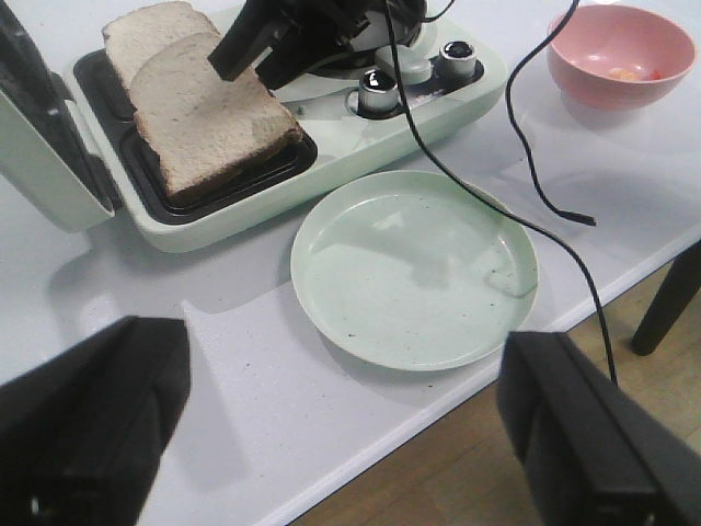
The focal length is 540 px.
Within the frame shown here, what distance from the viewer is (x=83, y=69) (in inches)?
19.55

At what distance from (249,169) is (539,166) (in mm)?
265

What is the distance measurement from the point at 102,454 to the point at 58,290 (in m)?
0.398

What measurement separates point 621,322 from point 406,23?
1022 mm

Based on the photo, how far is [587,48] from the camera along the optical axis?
562 millimetres

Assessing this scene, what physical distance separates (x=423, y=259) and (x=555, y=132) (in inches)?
8.20

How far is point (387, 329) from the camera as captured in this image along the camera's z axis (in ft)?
1.262

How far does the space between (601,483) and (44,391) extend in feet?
0.251

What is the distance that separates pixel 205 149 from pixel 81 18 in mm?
410

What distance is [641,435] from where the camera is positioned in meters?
0.077

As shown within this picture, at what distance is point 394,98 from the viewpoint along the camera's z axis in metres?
0.446

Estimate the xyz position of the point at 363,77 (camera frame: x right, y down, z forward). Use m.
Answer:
(0.010, -0.134, 0.447)

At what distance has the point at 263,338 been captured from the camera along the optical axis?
389 millimetres

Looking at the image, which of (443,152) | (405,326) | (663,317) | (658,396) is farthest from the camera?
(658,396)

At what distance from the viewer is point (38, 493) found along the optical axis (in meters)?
0.068

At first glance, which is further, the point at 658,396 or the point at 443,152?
the point at 658,396

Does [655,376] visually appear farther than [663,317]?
Yes

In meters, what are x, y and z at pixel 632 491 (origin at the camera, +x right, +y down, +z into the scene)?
(0.036, 0.032, 0.068)

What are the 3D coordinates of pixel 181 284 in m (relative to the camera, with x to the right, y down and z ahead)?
(-0.132, 0.036, 0.419)

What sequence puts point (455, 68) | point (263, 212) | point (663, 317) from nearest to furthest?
1. point (263, 212)
2. point (455, 68)
3. point (663, 317)

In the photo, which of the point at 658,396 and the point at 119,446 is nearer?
the point at 119,446

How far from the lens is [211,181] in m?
0.389

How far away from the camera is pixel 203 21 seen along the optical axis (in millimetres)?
437
